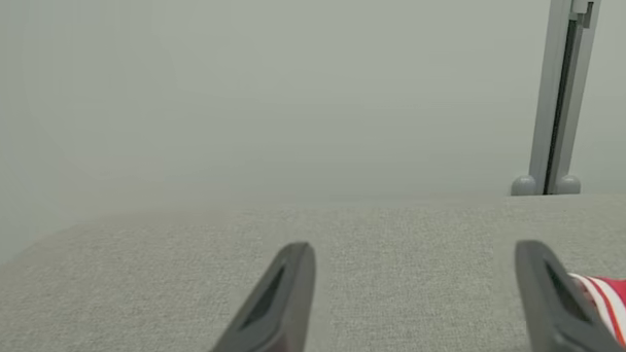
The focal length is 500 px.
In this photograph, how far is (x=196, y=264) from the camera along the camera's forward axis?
0.401 meters

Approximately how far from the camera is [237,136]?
2.651ft

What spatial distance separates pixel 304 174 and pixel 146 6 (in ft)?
1.013

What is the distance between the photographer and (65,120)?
832 millimetres

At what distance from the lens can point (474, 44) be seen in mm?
701

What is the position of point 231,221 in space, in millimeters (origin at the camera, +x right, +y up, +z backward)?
(-69, -41, -466)

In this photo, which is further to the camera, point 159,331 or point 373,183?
point 373,183

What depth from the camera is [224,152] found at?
0.822 m

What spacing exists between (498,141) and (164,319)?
0.582 m

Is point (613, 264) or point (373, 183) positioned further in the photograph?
point (373, 183)

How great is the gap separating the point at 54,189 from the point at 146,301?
1.964 feet

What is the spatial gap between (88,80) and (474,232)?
624 millimetres

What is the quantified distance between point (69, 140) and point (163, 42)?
0.219 m

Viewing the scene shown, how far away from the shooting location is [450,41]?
2.313 ft

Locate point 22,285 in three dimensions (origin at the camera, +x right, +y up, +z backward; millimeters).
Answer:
(-213, -83, -421)

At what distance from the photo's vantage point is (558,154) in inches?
29.74

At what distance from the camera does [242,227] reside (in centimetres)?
45.1

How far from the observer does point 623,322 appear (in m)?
0.199

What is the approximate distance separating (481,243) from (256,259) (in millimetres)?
172

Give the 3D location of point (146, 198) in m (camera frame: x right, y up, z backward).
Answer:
(-0.254, -0.037, -0.866)

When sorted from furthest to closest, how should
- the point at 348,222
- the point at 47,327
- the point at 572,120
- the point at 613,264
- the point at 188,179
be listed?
the point at 188,179 > the point at 572,120 > the point at 348,222 > the point at 47,327 > the point at 613,264

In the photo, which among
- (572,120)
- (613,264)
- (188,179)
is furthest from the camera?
(188,179)

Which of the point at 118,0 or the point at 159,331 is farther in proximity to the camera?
the point at 118,0
